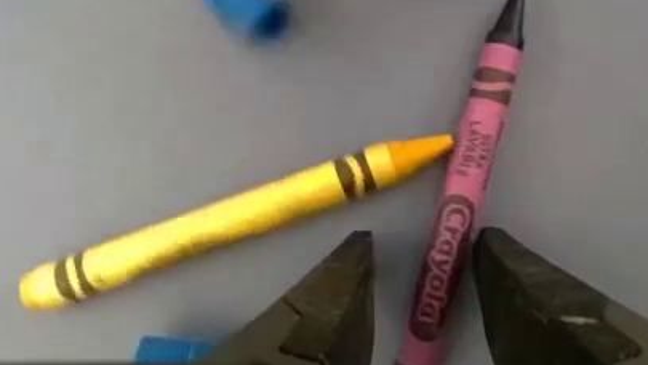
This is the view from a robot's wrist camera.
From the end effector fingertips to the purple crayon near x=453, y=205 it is 1.4 cm.
